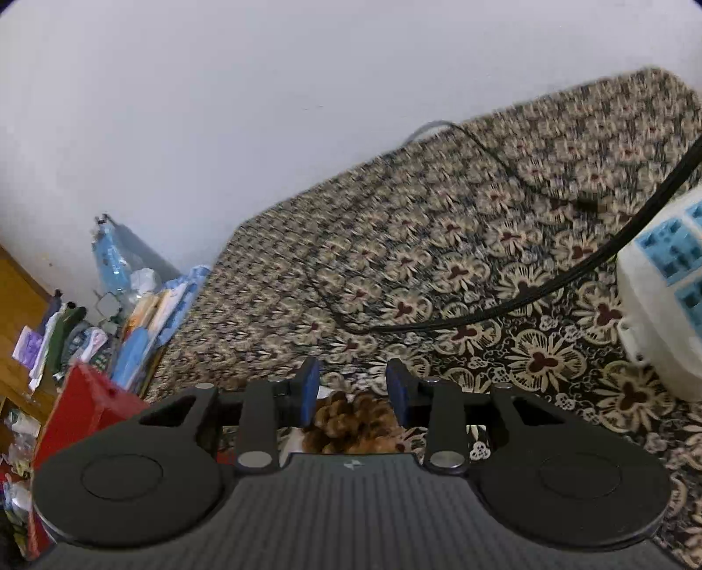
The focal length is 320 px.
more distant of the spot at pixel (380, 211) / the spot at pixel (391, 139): The spot at pixel (391, 139)
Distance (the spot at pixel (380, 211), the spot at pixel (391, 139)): 5.8 inches
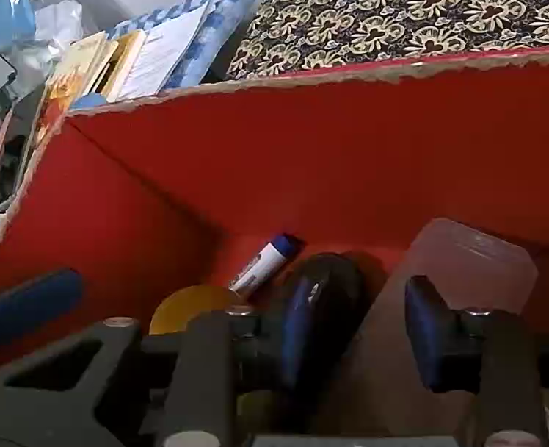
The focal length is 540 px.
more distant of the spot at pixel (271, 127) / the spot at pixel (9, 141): The spot at pixel (9, 141)
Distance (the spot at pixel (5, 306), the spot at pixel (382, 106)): 6.0 inches
